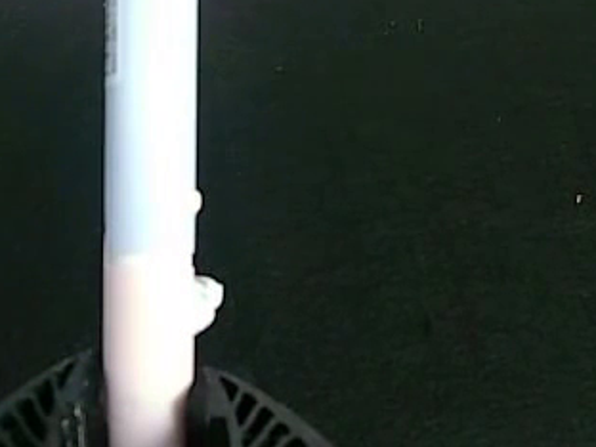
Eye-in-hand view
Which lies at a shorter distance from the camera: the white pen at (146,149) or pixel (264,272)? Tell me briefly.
That's the white pen at (146,149).
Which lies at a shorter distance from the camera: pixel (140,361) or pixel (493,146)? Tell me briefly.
That's pixel (140,361).
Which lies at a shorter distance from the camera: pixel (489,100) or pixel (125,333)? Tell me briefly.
That's pixel (125,333).
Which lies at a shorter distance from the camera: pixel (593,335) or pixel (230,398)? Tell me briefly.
That's pixel (230,398).
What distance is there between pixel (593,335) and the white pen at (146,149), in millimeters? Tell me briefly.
Close to 298 mm.
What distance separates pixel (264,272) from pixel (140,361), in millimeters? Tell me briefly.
I get 254 mm.
